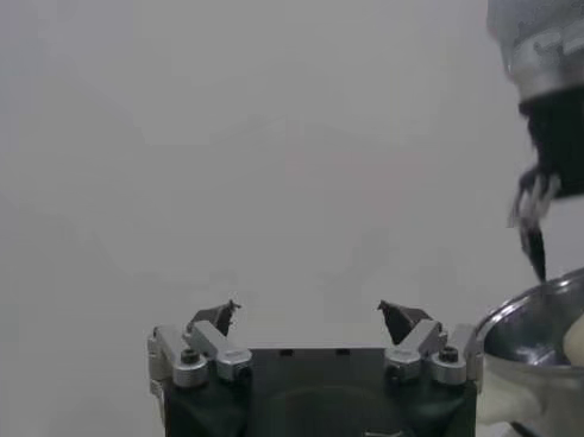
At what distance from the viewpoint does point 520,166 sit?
0.741m

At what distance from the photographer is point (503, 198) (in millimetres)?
729

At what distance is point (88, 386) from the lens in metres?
0.631

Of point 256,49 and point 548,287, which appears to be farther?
point 256,49

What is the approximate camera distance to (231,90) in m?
0.668

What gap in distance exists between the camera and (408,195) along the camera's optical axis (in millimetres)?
713

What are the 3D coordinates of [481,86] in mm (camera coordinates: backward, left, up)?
(-746, -357, 250)

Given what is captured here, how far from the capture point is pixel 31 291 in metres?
0.627

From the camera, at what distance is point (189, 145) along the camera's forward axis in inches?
25.81

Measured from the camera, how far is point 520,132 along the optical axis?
0.751 metres

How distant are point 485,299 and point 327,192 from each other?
33.8 cm

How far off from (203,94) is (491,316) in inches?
21.21

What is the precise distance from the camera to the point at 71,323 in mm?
631

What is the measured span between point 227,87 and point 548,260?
2.129ft

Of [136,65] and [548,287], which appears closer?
[548,287]

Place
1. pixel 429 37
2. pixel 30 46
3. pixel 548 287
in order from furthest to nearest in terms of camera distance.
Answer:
1. pixel 429 37
2. pixel 30 46
3. pixel 548 287

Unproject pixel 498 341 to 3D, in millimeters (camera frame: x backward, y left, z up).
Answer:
(-422, -223, -133)

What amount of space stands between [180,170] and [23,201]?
0.258 metres

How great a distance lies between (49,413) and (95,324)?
0.164 m

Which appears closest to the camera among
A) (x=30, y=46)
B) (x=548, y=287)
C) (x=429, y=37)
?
(x=548, y=287)

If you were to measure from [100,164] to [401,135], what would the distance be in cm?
52.2

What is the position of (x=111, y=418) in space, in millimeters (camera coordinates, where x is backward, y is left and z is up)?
(-633, 299, -331)
